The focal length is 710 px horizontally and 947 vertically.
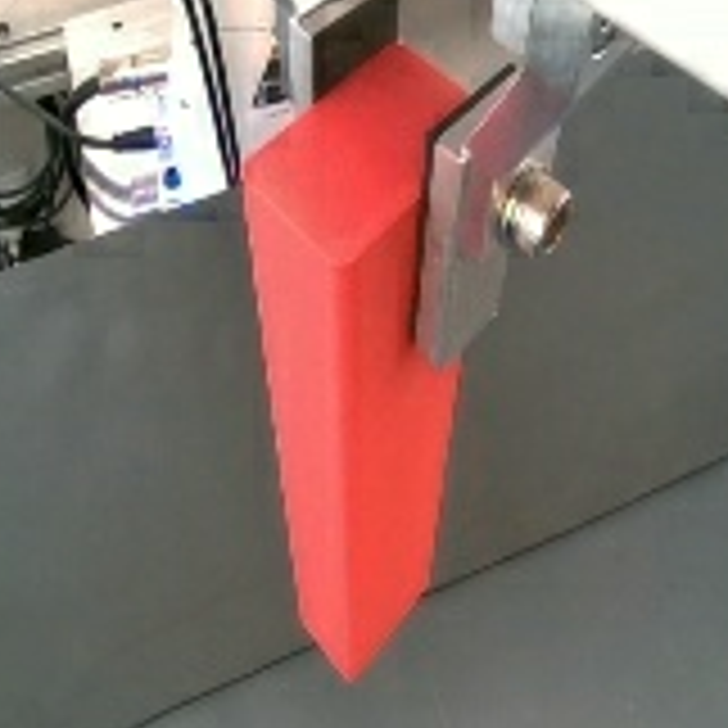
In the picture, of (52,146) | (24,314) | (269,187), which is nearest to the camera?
(269,187)

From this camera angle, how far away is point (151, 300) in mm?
366

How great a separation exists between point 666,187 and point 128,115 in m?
0.41

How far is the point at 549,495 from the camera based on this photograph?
17.58 inches

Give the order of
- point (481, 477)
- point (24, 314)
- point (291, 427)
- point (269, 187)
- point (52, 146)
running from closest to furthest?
1. point (269, 187)
2. point (291, 427)
3. point (24, 314)
4. point (481, 477)
5. point (52, 146)

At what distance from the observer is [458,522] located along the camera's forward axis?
1.419 ft

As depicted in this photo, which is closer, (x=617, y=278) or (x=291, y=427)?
(x=291, y=427)

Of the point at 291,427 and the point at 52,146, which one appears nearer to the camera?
the point at 291,427

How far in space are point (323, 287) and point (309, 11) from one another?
38 mm

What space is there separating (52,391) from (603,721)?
338mm

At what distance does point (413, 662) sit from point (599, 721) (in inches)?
4.35

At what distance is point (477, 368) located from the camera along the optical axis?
1.352 ft

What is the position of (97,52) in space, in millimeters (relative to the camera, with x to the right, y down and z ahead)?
(-251, -220, 668)

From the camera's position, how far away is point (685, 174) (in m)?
0.42

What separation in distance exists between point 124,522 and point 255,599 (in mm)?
82

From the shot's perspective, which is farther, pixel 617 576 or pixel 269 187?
pixel 617 576

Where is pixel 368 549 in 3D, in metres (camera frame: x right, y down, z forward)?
(0.001, 0.037, 0.189)

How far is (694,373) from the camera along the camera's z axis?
45.6cm

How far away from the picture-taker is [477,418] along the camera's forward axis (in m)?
0.42

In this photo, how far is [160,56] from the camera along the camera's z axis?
58.1cm

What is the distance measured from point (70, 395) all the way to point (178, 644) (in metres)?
0.12

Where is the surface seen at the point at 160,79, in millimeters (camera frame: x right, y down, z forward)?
(-165, -173, 576)

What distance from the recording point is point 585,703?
0.41 meters
